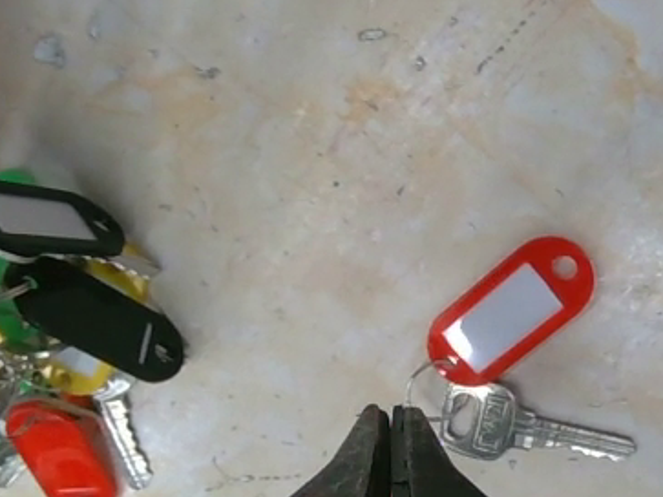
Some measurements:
Operator: How far does the camera sit from the point at (572, 338)?
Robot: Approximately 177 mm
Operator: How far is the point at (258, 254) from me, looking through this camera?
Robot: Approximately 195 mm
Operator: how far away is the point at (620, 274) from the camera in this shot
Robot: Approximately 169 mm
Operator: Given 70 mm, is the point at (221, 11) nearer the camera than that?
Robot: Nope
Operator: Please report the distance between the lens and the point at (360, 212).
Robot: Approximately 184 mm
Operator: Estimate depth: the point at (576, 466).
Robot: Approximately 186 mm
